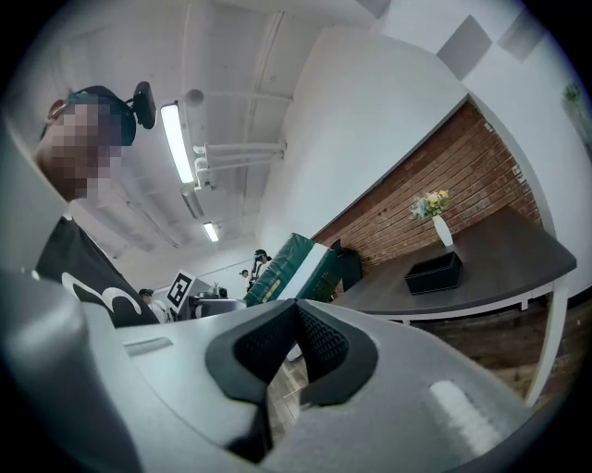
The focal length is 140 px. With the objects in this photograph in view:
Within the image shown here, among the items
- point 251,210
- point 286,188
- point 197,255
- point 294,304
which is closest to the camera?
point 294,304

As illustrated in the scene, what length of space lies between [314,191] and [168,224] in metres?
3.743

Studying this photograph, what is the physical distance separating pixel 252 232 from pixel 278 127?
12.309 feet

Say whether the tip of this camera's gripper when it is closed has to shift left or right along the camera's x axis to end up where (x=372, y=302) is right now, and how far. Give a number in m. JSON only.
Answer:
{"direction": "right", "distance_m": 0.393}

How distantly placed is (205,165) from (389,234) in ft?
7.480

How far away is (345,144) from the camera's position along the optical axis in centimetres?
110.8

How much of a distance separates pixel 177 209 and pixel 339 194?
3.447m

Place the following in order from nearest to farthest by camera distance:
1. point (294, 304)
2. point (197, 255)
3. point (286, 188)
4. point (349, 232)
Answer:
point (294, 304) < point (349, 232) < point (286, 188) < point (197, 255)

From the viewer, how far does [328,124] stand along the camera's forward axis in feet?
3.839

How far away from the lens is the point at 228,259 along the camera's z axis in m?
4.405

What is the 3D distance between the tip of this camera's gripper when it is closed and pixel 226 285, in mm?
4897

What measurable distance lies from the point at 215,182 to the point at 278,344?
2.792m

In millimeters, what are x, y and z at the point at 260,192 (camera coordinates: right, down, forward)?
(-872, -960, 3173)

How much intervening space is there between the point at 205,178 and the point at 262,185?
130.5cm

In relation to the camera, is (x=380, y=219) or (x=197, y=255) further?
(x=197, y=255)

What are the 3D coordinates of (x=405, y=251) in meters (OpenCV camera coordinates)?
(0.939, 0.161, 1.036)

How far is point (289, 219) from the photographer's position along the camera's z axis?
8.026 ft

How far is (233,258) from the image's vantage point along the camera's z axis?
4479 millimetres

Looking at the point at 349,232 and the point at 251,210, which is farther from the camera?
the point at 251,210

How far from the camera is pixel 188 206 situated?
2.104m

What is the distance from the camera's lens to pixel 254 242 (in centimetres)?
494.2

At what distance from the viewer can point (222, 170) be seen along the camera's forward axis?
2188mm

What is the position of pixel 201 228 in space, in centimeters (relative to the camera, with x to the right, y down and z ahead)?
(-286.1, -13.7, 369.2)

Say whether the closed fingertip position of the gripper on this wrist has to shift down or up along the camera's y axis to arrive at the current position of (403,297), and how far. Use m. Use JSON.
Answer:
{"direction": "down", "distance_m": 0.227}

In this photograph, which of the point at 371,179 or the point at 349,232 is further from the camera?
the point at 349,232

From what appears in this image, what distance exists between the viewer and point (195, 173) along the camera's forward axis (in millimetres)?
1658

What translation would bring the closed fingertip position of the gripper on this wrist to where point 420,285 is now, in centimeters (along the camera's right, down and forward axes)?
(49.0, 15.4, 32.0)
